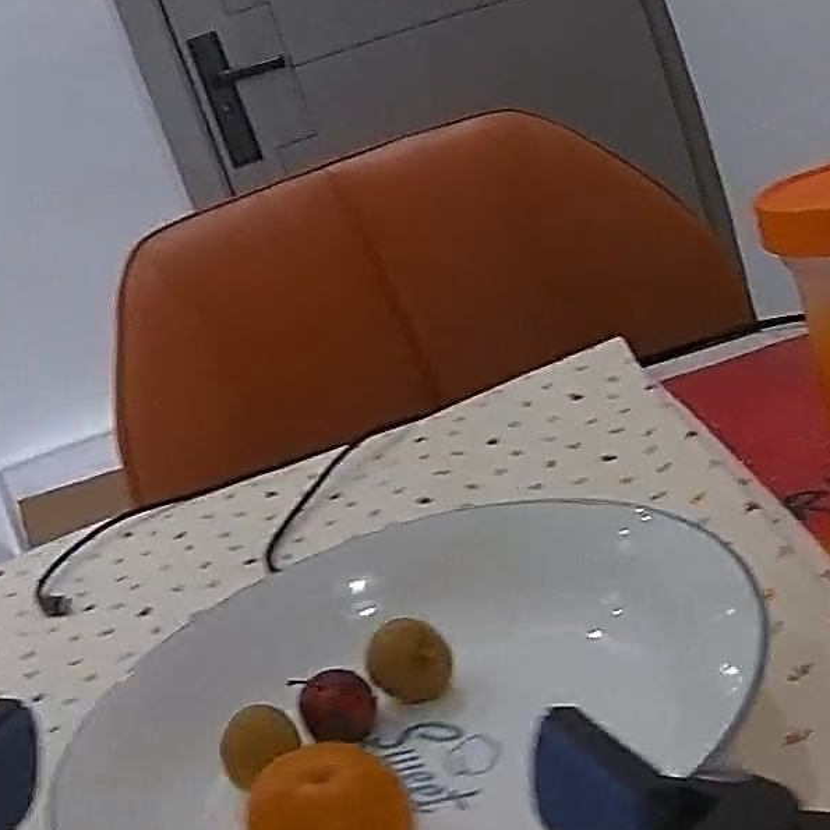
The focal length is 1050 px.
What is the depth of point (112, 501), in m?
1.83
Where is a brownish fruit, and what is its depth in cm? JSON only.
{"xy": [409, 660], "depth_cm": 32.2}
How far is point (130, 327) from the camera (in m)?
0.71
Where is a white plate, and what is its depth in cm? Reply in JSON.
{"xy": [627, 617], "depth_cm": 30.4}
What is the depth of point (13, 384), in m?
1.85
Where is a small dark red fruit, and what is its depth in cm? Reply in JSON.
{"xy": [339, 698], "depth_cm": 31.5}
